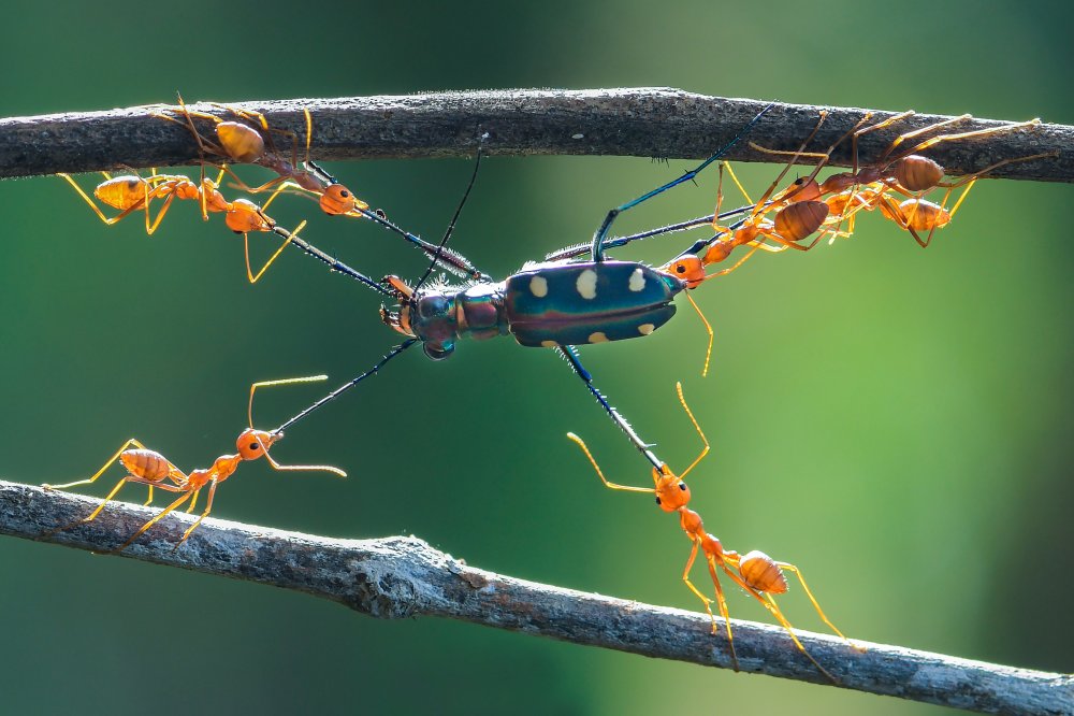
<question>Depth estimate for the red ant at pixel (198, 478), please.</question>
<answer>8.4 cm</answer>
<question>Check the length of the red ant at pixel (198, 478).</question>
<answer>1.7 cm</answer>
